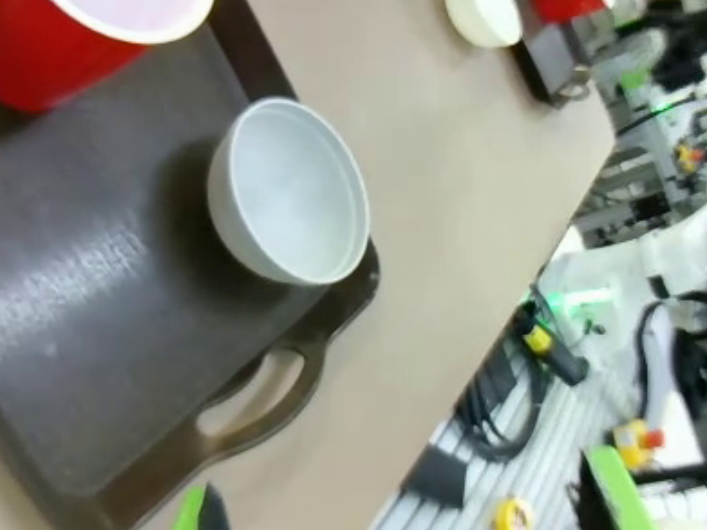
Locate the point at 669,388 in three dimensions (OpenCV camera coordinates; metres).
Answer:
(0.675, 0.271, 1.281)

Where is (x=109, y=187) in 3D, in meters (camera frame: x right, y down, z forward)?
(-0.130, -0.040, 0.330)

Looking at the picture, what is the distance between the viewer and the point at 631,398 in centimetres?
123.7

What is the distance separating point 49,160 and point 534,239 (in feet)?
1.782

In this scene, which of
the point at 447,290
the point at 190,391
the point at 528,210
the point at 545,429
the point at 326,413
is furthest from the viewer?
the point at 545,429

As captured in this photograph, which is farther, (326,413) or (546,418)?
(546,418)

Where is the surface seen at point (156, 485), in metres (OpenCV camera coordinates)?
(-0.095, 0.106, 0.294)

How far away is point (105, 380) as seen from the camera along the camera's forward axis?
1.000 ft

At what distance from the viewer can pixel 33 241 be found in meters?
0.292

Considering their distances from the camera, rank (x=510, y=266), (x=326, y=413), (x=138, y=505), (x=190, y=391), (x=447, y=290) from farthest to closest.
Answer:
1. (x=510, y=266)
2. (x=447, y=290)
3. (x=326, y=413)
4. (x=190, y=391)
5. (x=138, y=505)

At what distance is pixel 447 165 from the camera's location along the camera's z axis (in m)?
0.607

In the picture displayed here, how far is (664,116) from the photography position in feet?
7.550

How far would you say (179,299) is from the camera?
1.149 feet

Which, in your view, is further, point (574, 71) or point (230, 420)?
point (574, 71)

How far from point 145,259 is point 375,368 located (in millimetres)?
190

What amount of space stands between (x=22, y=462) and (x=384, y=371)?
0.891 ft

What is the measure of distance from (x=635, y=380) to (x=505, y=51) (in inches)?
31.42

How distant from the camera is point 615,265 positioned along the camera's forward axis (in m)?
1.035

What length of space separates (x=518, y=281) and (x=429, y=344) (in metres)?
0.183

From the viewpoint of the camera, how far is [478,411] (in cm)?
79.5

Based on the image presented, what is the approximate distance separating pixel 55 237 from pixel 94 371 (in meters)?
0.068

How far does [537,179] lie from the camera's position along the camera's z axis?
769 millimetres

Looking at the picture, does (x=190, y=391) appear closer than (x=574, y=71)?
Yes
